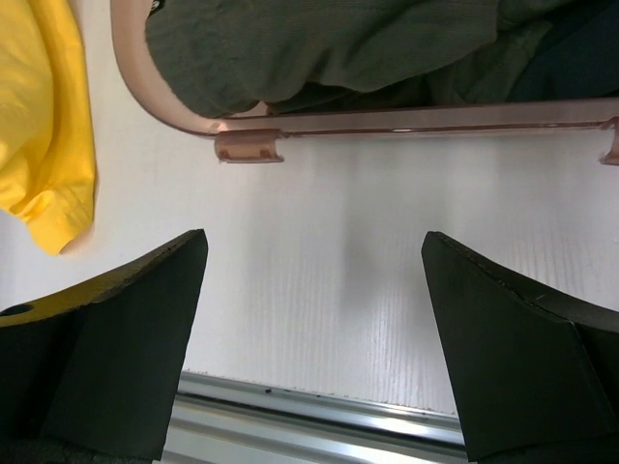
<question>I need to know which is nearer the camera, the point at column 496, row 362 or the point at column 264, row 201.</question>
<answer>the point at column 496, row 362</answer>
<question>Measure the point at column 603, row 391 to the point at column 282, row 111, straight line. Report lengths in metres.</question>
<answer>about 0.179 m</answer>
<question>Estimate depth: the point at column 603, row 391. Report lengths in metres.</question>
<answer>about 0.057 m</answer>
